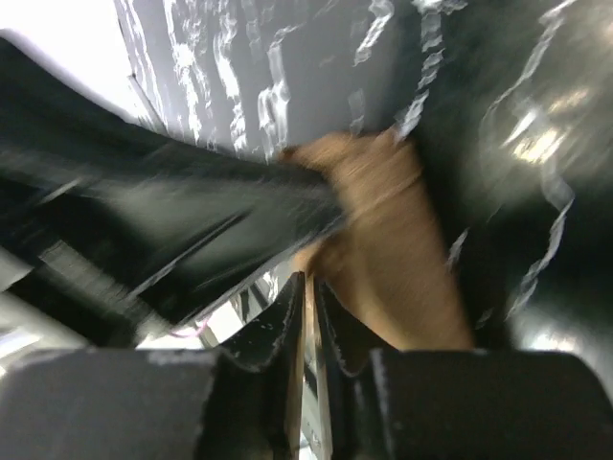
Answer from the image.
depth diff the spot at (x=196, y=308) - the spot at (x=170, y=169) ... 2.5 cm.
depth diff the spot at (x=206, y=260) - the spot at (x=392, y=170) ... 2.5 cm.
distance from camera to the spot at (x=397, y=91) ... 11.1 cm.
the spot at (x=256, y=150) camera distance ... 22.7 cm.
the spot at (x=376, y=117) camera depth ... 12.4 cm.
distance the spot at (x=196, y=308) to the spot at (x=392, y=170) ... 8.5 cm.
